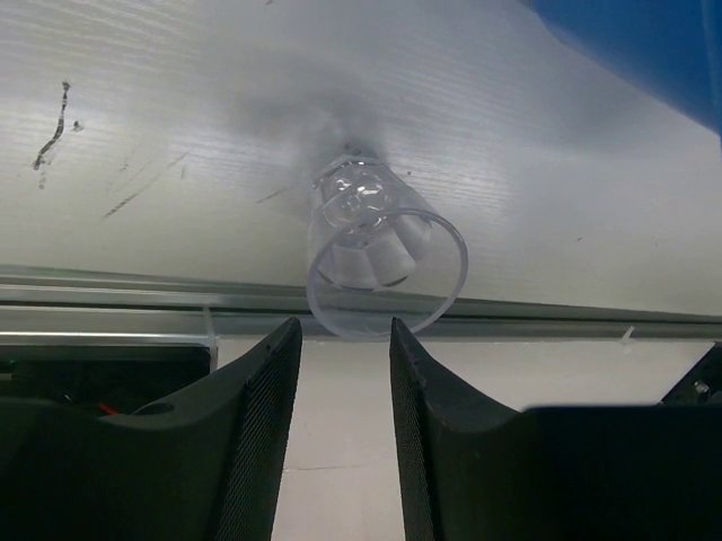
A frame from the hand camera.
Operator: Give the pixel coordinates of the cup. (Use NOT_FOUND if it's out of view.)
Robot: (x=384, y=254)
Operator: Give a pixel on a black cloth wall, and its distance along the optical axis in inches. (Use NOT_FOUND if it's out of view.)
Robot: NOT_FOUND
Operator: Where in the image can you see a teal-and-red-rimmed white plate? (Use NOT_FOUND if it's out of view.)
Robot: NOT_FOUND
